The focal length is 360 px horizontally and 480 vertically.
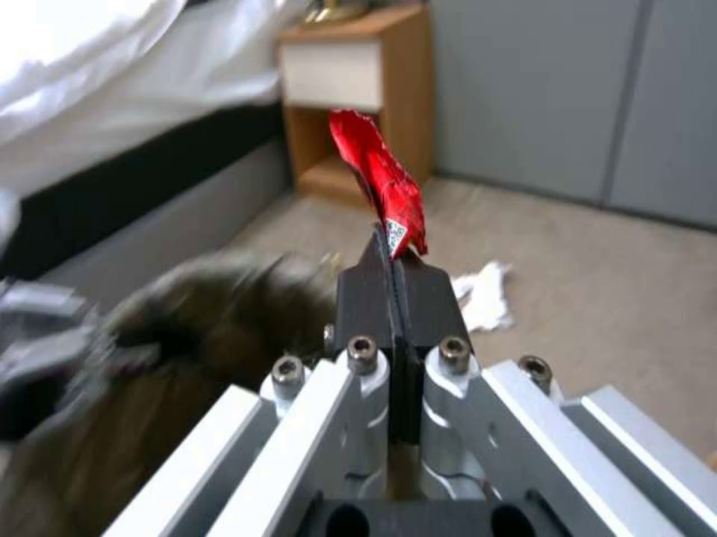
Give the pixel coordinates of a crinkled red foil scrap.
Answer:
(378, 180)

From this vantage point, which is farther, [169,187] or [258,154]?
[258,154]

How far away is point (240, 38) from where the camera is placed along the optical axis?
1027mm

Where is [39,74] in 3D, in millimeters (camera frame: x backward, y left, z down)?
(-651, 575, -274)

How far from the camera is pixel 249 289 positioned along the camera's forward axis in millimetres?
220

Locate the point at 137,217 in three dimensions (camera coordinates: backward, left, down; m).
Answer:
(-0.925, 0.562, -0.112)

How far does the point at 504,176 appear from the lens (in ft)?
3.845

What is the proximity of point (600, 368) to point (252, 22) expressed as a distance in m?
1.087

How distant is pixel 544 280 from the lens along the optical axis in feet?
2.847

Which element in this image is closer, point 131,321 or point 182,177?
point 131,321

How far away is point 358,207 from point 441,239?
29.9cm

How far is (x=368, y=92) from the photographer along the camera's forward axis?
3.234ft

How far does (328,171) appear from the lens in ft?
4.308

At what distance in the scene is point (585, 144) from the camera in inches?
39.37

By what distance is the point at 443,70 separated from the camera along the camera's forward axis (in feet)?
3.787

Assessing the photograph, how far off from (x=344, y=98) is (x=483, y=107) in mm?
437

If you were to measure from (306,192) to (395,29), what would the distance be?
0.533 metres
